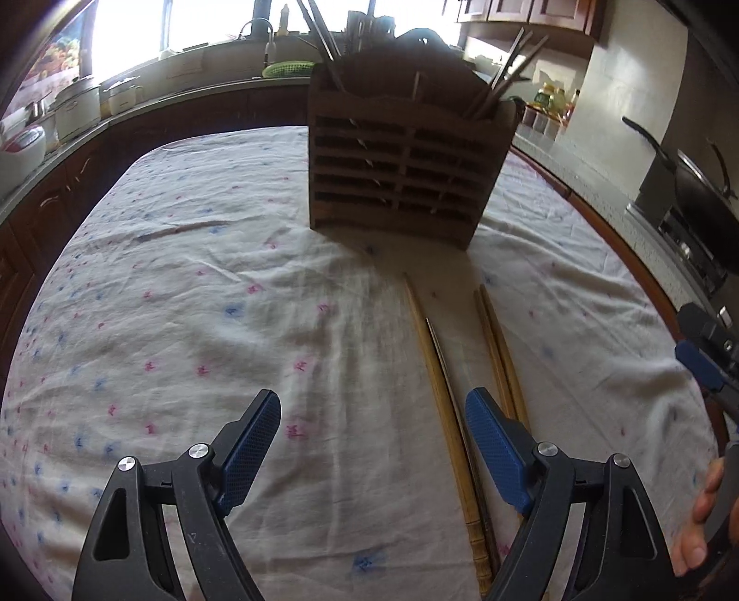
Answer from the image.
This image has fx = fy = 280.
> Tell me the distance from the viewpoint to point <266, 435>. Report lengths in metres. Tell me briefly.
About 0.10 metres from the camera.
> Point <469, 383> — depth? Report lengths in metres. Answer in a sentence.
That's 0.17 metres.
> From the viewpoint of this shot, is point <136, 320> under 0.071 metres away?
no
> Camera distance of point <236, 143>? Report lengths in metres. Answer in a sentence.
Its depth is about 0.39 metres.
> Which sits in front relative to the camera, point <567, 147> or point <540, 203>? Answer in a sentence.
Point <540, 203> is the nearer one.
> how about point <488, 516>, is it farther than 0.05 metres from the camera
yes
